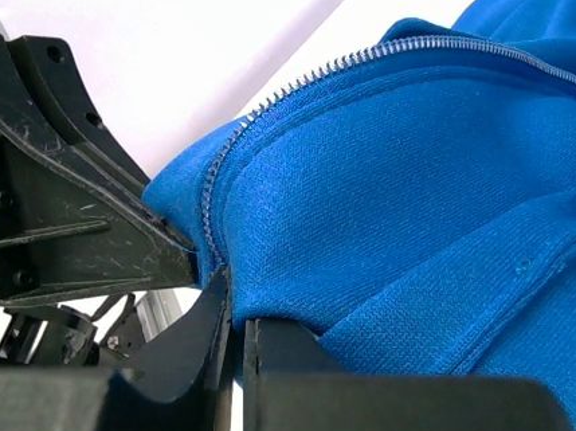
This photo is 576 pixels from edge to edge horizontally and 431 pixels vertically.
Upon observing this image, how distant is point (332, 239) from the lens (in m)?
0.115

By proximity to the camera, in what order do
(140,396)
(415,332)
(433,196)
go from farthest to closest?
(433,196) > (415,332) > (140,396)

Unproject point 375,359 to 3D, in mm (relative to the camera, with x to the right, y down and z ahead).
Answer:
(17, 27, 101)

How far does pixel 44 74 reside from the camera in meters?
0.201

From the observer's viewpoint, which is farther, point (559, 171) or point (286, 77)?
point (286, 77)

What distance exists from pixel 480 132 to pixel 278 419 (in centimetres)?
12.3

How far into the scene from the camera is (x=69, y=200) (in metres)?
0.184

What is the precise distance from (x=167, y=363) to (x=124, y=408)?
0.042 metres

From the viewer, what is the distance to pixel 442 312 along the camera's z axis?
0.106 metres

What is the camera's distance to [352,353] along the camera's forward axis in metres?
0.101

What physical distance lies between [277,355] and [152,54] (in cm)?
68.5

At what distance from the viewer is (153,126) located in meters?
0.747

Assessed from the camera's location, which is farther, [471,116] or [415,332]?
[471,116]

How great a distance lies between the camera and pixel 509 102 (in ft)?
0.492

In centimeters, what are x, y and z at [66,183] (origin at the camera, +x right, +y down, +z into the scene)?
(-7.8, -1.1, 18.2)

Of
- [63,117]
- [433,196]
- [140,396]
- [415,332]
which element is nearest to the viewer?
[140,396]

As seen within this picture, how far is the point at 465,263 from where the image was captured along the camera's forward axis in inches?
4.44

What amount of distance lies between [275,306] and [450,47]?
0.084 metres

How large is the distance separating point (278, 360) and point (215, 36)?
698 mm

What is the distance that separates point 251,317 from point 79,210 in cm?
10.4

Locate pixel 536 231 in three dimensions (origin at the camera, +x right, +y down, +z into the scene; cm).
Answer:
(5.6, 0.4, 12.0)

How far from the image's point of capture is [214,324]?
0.326ft
